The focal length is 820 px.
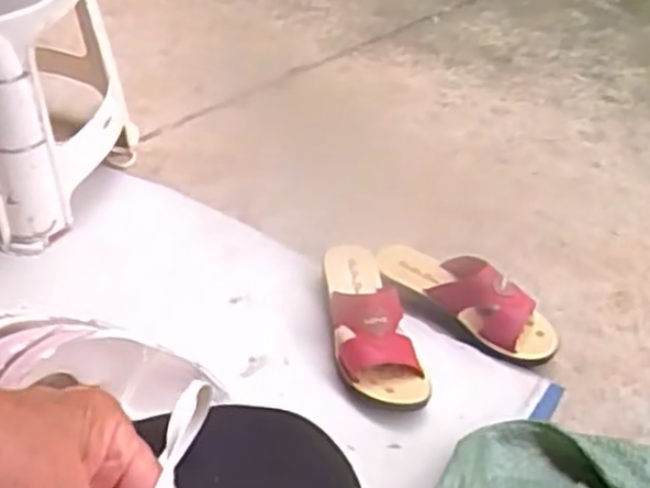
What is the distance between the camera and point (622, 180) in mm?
1210

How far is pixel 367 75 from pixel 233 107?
0.250 metres

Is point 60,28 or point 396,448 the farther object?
point 60,28

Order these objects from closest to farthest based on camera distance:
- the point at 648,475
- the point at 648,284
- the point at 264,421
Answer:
the point at 264,421 < the point at 648,475 < the point at 648,284

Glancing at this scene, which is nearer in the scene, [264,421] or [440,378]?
[264,421]

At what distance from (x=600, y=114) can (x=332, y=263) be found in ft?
2.052

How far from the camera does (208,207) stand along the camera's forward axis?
41.93 inches

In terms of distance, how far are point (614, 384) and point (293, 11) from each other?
92.3cm

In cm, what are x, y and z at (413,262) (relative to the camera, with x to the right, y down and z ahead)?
(10.4, 2.1, 97.7)

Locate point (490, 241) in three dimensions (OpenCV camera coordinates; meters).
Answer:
(0.212, -0.004, 1.068)

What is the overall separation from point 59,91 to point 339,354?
0.618 m

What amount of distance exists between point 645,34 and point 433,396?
1.015m

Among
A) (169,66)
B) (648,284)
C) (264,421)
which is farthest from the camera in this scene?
(169,66)

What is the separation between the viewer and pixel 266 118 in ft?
4.149

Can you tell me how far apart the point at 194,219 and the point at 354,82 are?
445mm

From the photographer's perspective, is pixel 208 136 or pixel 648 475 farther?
pixel 208 136

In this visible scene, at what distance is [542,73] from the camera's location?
1.417 m

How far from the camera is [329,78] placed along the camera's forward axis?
137.6 centimetres

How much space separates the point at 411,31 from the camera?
1488mm

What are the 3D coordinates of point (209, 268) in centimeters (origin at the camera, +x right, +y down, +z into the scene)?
(-14.3, 3.1, 100.9)

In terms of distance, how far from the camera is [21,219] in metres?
0.975

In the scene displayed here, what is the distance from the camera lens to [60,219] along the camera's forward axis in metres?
1.002

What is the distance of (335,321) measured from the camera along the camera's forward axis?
2.909ft
